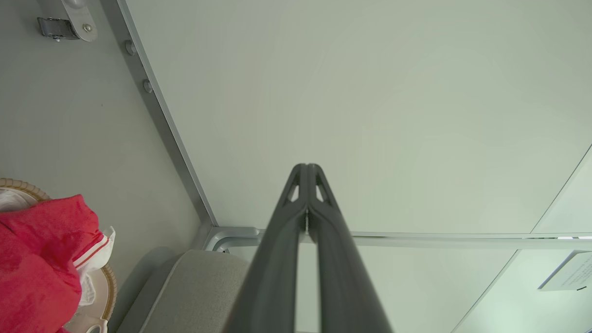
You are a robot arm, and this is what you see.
please estimate depth for pixel (165,155)

roughly 76.5 cm

Can you tell if pixel (514,31) is closer to the camera than pixel (165,85)? True or false?

true

Looking at this photo, what's the depth of pixel (446,283)?

roughly 104.9 cm

